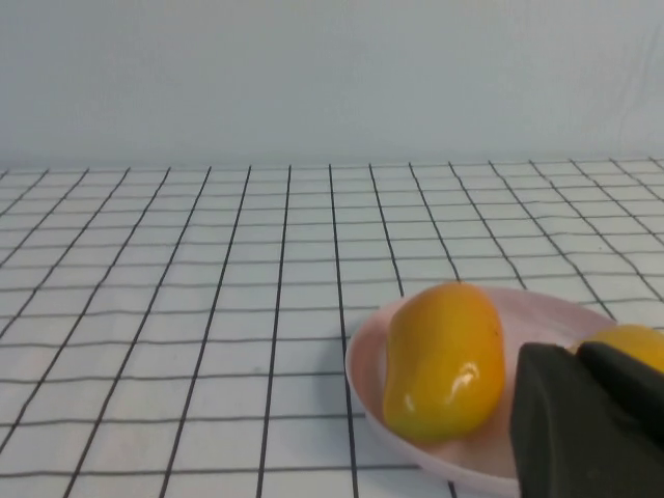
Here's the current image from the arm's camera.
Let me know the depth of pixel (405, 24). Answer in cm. about 66.7 cm
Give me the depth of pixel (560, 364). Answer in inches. about 4.0 in
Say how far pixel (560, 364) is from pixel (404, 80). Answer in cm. about 64.1 cm
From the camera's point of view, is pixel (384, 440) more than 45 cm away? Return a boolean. false
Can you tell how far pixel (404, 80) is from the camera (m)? about 0.701 m
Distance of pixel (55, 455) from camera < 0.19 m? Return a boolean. false
